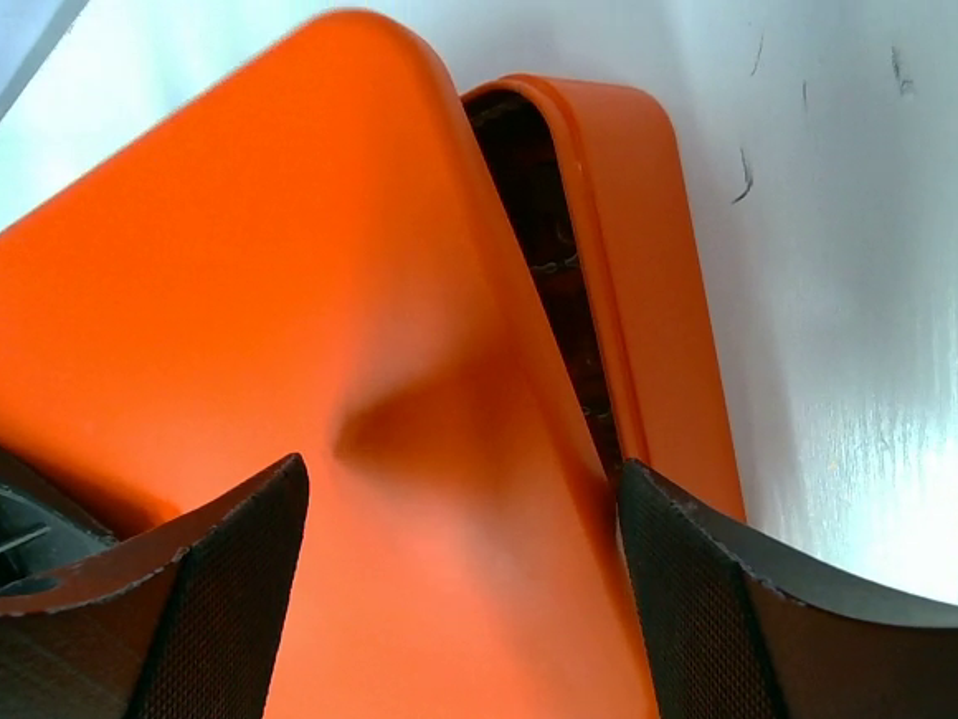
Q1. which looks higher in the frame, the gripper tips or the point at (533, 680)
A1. the gripper tips

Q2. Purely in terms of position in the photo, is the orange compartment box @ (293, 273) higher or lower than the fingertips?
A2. higher

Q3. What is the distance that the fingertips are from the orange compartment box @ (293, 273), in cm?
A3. 5.8

